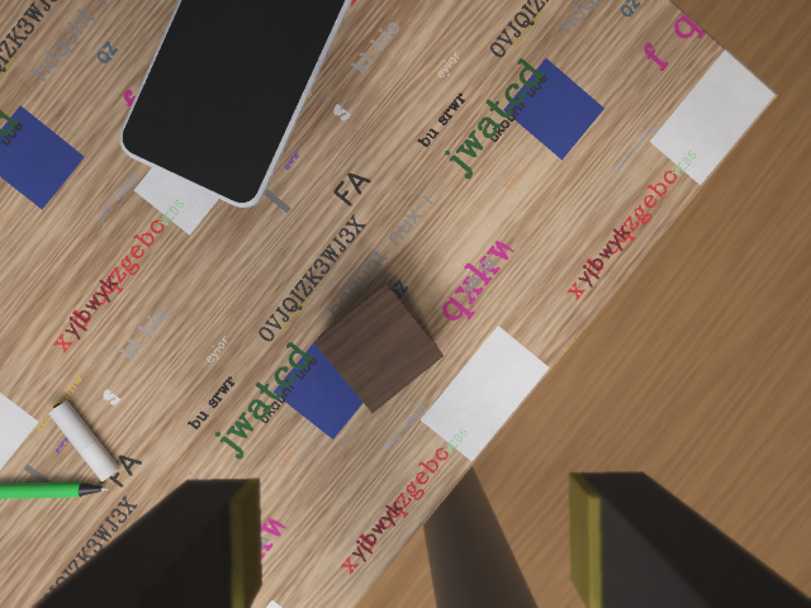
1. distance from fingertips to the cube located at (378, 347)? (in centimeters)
17.6 centimeters
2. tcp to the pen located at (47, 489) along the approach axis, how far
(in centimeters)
20.4 centimeters
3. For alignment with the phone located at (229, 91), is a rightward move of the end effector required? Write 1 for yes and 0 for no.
0
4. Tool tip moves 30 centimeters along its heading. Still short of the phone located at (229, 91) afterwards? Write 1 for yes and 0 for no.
0
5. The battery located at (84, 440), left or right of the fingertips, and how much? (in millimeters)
Left 165 millimeters
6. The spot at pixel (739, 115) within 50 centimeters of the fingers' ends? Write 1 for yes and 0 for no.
1
